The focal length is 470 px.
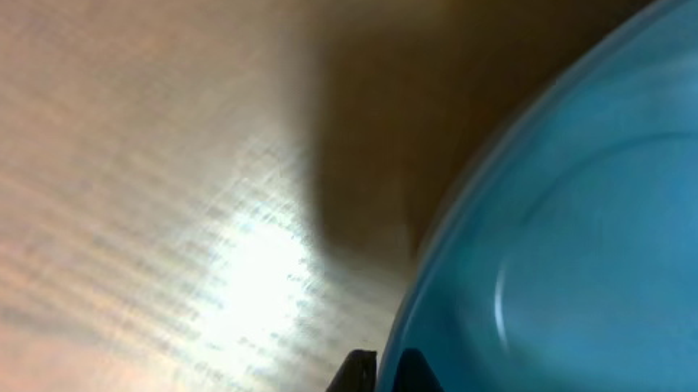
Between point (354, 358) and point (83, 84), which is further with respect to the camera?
point (83, 84)

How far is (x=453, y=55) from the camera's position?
4.61 inches

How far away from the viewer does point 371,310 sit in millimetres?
136

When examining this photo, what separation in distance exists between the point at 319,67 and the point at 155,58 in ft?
0.136

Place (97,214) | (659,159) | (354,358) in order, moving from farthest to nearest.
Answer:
(97,214)
(659,159)
(354,358)

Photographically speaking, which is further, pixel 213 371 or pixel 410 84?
pixel 213 371

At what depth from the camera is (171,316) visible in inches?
5.52

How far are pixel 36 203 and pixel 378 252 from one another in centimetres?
9.5

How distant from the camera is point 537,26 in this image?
0.374 feet

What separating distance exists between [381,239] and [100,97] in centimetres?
8.2

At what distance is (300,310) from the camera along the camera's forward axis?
0.450 feet

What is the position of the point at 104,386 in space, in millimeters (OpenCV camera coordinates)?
(-76, 59, 148)

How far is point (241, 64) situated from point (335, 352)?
8.6 centimetres

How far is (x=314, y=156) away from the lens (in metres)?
0.126

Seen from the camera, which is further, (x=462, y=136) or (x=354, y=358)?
(x=462, y=136)

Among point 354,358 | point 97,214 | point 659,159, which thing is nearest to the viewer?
point 354,358

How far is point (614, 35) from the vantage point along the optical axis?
112 mm

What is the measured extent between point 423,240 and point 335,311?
0.034 meters

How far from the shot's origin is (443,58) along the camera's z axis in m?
0.117

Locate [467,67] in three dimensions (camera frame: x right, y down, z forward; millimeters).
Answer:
(30, -32, 118)

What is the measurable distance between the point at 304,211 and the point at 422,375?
0.205ft

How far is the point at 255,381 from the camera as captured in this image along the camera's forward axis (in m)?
0.144

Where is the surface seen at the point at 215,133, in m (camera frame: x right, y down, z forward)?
(-0.035, -0.016, 0.126)
